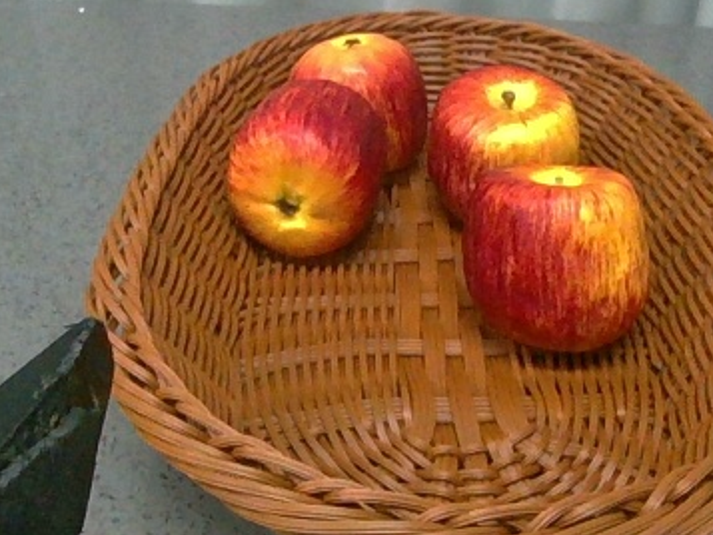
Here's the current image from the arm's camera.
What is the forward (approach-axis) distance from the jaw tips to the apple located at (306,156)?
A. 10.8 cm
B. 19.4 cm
B. 19.4 cm

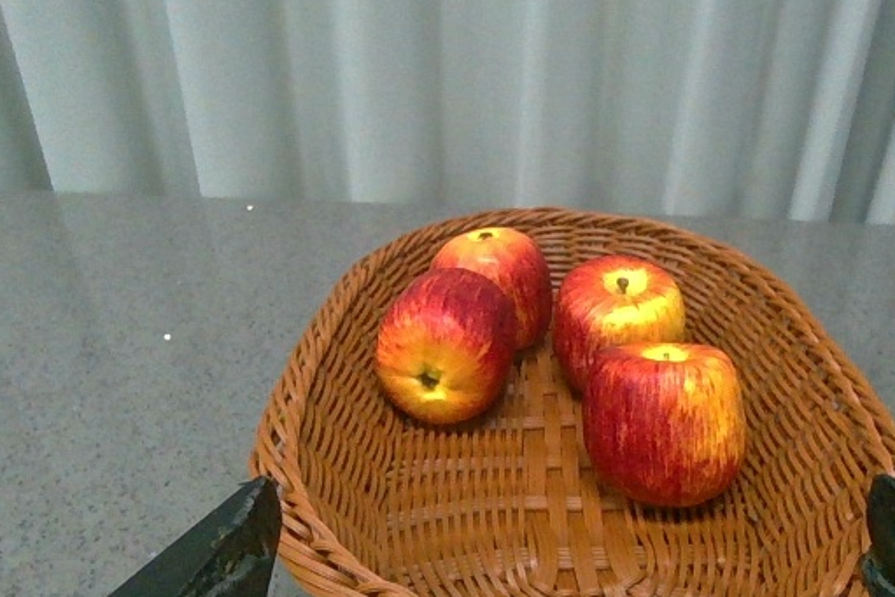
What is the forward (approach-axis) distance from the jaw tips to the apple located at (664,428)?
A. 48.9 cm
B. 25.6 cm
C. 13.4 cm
C. 13.4 cm

